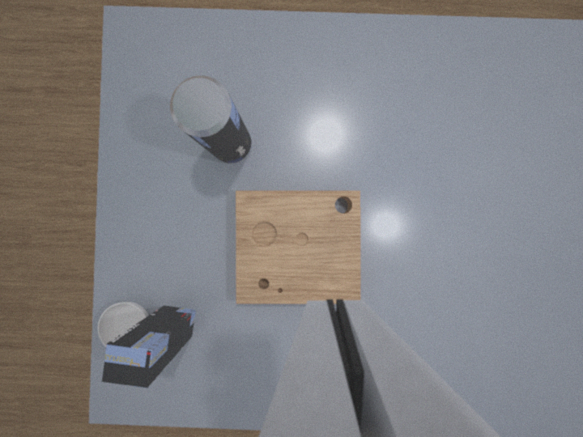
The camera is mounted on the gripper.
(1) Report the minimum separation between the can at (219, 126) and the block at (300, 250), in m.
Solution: 0.038
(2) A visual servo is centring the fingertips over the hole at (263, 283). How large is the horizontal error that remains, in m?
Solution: 0.068
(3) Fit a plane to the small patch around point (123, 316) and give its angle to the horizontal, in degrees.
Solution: 0
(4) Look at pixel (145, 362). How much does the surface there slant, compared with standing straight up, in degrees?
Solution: 89
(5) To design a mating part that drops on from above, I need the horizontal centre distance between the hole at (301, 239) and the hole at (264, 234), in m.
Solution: 0.046
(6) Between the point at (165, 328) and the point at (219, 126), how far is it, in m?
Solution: 0.219
